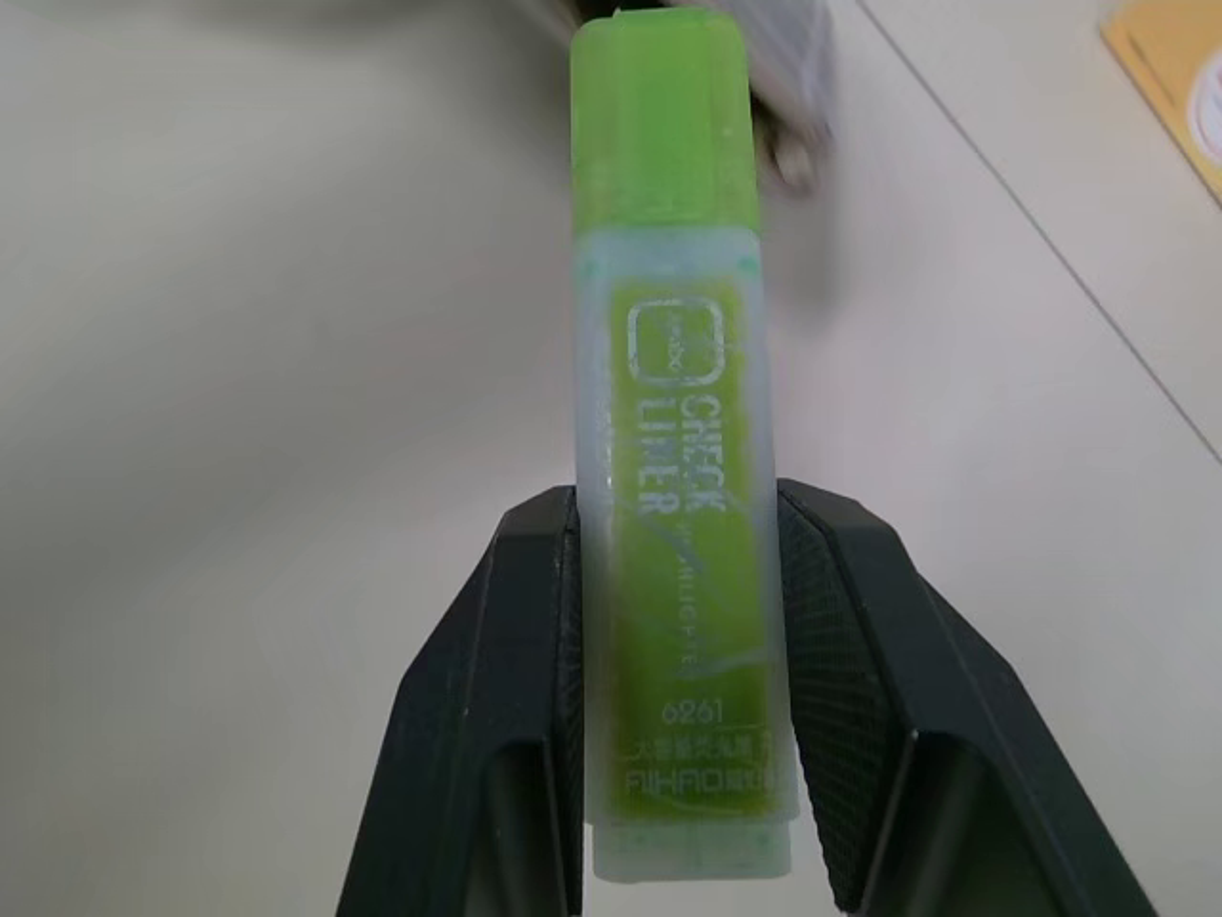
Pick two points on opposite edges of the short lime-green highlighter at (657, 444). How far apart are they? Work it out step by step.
Physical size ~ 2.2 cm
Opposite edges: (578, 447), (771, 442)
Size in pixels = sqrt((771 - 578)**2 + (447 - 442)**2) = 193 px
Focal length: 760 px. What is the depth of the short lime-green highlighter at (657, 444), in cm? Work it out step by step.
Depth = focal length * physical size / size in pixels = 760 * 2.2 / 193 = 8.7 cm
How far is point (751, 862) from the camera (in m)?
0.08
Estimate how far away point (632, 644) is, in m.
0.08
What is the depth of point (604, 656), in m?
0.08
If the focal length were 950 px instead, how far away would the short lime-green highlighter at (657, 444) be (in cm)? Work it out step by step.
Depth = focal length * physical size / size in pixels = 950 * 2.2 / 193 = 10.8 cm
